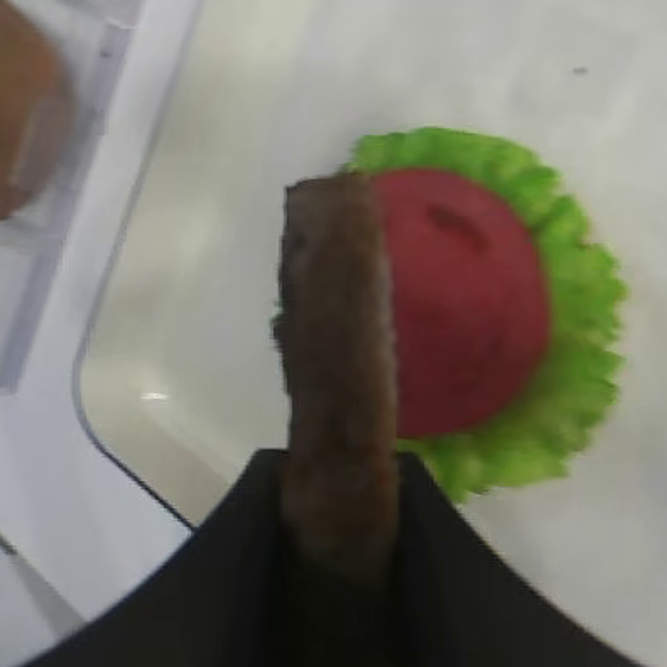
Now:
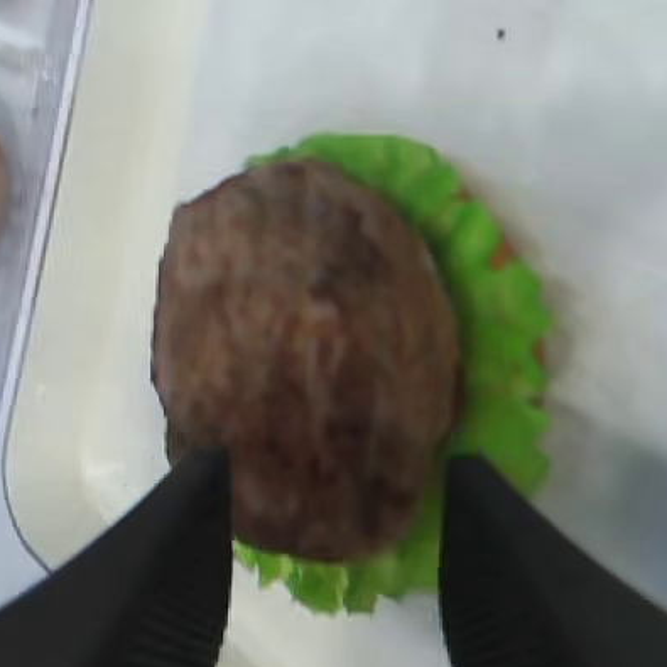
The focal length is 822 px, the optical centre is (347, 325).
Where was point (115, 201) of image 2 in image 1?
[201, 150]
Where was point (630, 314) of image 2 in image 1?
[665, 289]
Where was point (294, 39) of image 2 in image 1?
[398, 38]
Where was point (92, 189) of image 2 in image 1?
[184, 138]
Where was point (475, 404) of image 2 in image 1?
[553, 346]
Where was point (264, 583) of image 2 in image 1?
hidden
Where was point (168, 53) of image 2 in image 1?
[270, 28]
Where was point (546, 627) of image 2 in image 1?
on the gripper
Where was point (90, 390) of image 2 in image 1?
[150, 313]
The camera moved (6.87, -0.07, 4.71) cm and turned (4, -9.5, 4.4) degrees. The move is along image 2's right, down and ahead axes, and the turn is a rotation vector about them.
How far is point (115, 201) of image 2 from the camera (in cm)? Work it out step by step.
Match in image 1: (201, 150)
Lens distortion: small
Corrected for the turn = (201, 150) rotated by (-4, 9.5, -4.4) degrees = (329, 218)
Parallax in x = 329 - 115 = 214 px
Pixels from centre = 329 - 347 = -18 px
Depth = (focal length · move right - pixels from centre · move ahead) / parallax = (822 · 6.87 - (-18) · 4.71) / 214 = (5647.14 - (-84.78)) / 214 = 5731.92 / 214 = 26.8 cm
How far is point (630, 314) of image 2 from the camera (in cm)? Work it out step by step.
Match in image 1: (665, 289)
Lens distortion: small
Corrected for the turn = (665, 289) rotated by (-4, 9.5, -4.4) degrees = (831, 314)
Parallax in x = 831 - 630 = 201 px
Pixels from centre = 831 - 347 = 484 px
Depth = (focal length · move right - pixels from centre · move ahead) / parallax = (822 · 6.87 - 484 · 4.71) / 201 = (5647.14 - 2279.64) / 201 = 3367.5 / 201 = 16.8 cm
